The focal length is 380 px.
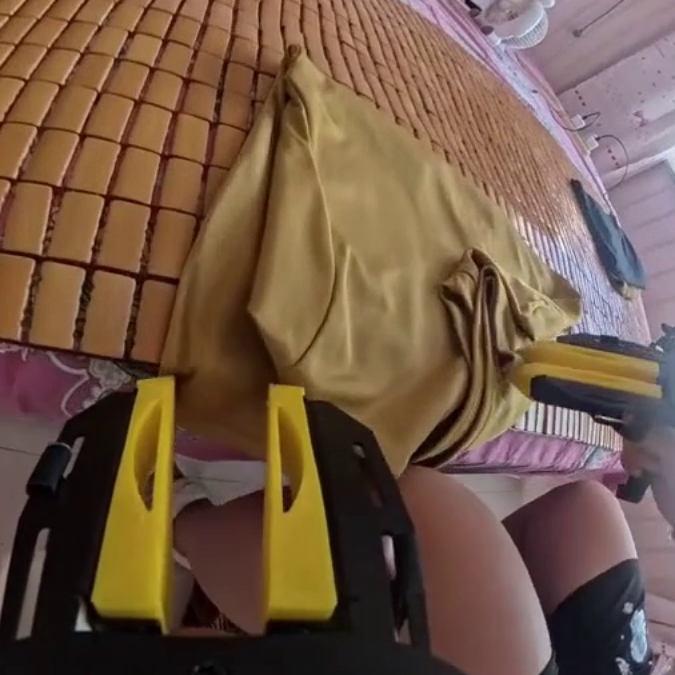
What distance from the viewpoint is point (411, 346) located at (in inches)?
10.51

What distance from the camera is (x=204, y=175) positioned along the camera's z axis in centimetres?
21.7

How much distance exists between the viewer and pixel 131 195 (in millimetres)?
181

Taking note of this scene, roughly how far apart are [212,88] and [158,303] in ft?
0.618

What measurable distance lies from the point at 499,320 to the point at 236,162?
9.34 inches

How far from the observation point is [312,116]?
0.879ft

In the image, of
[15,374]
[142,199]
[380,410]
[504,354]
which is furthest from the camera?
[504,354]

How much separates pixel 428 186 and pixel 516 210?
25.3 cm

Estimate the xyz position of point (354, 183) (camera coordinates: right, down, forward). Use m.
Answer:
(0.018, -0.124, 0.298)

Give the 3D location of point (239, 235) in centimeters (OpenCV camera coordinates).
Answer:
(-5.5, -6.1, 21.3)

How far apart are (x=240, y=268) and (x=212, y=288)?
0.84 inches

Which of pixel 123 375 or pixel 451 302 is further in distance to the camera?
pixel 451 302

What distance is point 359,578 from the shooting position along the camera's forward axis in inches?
2.55

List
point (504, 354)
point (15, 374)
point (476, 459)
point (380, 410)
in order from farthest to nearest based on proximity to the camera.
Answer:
1. point (476, 459)
2. point (504, 354)
3. point (380, 410)
4. point (15, 374)

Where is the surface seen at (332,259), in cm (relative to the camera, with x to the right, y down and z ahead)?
(-0.2, -4.8, 23.3)

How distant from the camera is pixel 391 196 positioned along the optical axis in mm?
323

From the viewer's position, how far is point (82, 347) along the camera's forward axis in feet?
0.488

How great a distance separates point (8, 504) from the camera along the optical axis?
17.36 inches

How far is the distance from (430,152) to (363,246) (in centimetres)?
20.3

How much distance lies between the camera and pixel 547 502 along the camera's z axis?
0.618 metres

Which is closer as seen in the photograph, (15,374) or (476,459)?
(15,374)

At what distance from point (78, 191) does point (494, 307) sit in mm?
310

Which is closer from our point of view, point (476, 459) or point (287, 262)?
point (287, 262)
